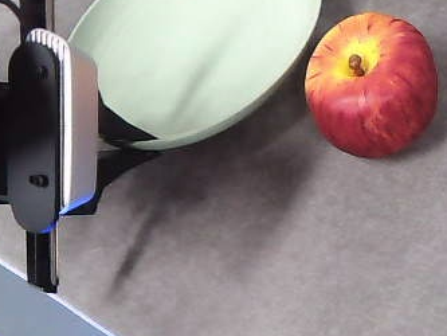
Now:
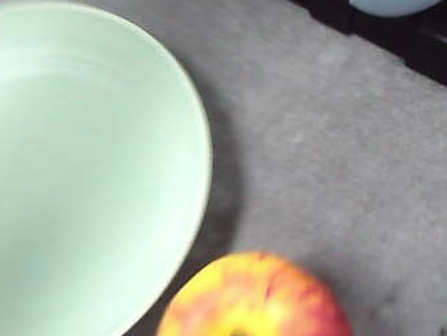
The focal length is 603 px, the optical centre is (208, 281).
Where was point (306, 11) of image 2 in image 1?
out of view
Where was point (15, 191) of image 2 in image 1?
[194, 65]
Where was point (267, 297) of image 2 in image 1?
[369, 30]
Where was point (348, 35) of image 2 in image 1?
out of view
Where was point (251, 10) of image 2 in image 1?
out of view
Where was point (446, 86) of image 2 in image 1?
out of view
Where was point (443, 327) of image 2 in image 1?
out of view
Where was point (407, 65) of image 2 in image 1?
out of view
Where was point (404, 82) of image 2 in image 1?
out of view
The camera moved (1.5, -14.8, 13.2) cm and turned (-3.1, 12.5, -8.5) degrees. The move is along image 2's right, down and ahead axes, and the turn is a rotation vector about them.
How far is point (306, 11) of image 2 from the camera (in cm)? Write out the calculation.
Match in image 1: out of view, so can't triangulate
Depth: about 31.4 cm
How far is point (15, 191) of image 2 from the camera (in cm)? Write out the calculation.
Match in image 1: (194, 65)
Lens distortion: small
Without the rotation = (194, 65) rotated by (3.1, -12.5, 8.5) degrees = (95, 12)
Disparity in y = 12 - 191 = -179 px
Pixels from centre = 12 - 281 = -269 px
Depth = (focal length * move down - pixels from centre * move ahead) / disparity = (603 * (-14.8) - (-269) * 13.2) / (-179) = (-8924.4 - (-3550.8)) / (-179) = -5373.6 / (-179) = 30.0 cm
